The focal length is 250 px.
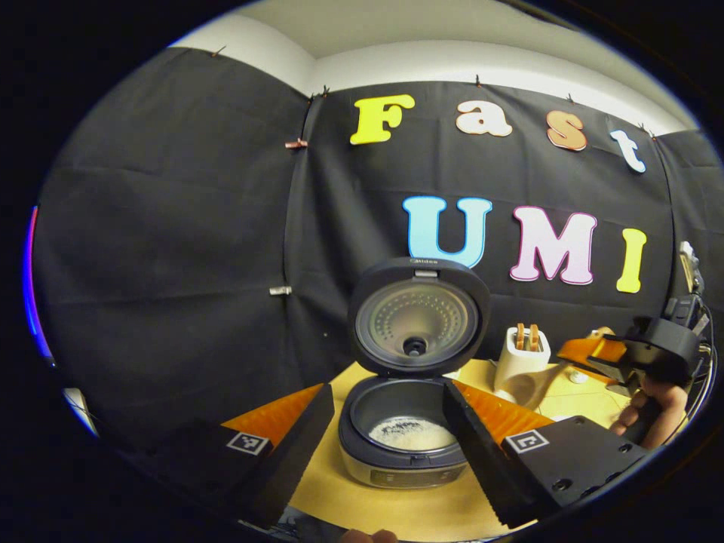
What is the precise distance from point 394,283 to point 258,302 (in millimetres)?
734

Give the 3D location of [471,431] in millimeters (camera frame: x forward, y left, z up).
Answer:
(79, -48, -84)

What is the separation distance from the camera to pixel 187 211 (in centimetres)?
60.4

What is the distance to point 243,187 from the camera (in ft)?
2.59

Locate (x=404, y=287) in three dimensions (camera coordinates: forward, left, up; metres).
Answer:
(0.354, -0.063, -0.028)

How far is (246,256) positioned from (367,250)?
1.562ft

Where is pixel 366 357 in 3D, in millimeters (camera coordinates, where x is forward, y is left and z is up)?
(416, -5, -179)

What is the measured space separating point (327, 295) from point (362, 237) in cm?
32.1

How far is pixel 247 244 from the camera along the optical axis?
0.85 meters

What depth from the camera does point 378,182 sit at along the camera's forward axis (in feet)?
3.02

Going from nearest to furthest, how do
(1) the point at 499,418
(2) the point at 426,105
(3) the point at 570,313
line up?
(1) the point at 499,418 < (3) the point at 570,313 < (2) the point at 426,105

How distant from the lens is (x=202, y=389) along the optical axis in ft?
2.04

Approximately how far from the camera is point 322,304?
1.04 meters

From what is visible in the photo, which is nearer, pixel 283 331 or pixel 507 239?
pixel 507 239

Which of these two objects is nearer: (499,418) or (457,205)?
(499,418)

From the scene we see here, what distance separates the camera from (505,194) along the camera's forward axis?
741mm

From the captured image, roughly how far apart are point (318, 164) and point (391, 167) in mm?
346

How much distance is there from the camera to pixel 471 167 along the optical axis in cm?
78.0

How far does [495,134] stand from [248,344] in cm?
138.2

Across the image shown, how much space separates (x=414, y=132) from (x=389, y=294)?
34.51 inches

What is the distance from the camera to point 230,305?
0.78 metres

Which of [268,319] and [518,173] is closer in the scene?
[518,173]

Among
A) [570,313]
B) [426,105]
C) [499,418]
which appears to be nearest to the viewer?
[499,418]
